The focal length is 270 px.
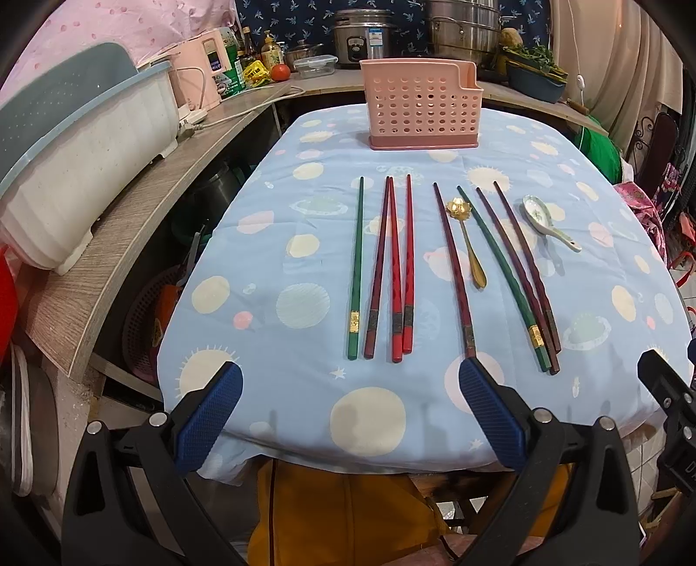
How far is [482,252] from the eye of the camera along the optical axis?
0.243 m

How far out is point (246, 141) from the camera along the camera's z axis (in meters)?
0.662

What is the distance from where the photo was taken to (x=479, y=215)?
275 millimetres

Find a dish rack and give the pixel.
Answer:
(83, 144)

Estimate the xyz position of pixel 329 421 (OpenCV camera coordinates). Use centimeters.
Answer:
(-1.3, 9.8, 17.0)

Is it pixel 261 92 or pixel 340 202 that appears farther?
pixel 261 92

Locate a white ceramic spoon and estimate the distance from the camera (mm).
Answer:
(549, 222), 247 mm

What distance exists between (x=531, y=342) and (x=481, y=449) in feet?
0.316

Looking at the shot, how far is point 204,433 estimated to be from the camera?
0.070 metres

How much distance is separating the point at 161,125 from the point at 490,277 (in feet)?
1.756

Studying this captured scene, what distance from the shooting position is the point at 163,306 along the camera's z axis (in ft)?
1.255

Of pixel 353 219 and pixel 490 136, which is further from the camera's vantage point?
pixel 490 136

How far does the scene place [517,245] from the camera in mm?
242

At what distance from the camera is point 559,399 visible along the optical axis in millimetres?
147

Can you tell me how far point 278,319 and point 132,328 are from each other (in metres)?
0.495

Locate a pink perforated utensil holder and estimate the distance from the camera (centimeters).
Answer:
(420, 102), 31.8 centimeters

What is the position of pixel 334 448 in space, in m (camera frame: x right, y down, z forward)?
(-0.010, 0.114, 0.160)

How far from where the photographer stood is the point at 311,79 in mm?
705

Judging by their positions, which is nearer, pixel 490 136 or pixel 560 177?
pixel 560 177

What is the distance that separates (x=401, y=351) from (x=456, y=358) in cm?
4.3

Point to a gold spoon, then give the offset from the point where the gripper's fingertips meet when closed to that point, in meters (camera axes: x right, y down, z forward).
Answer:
(468, 240), offset (0.123, -0.078, 0.123)

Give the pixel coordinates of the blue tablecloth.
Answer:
[305, 401]

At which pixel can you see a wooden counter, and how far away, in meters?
(131, 209), 0.273 meters
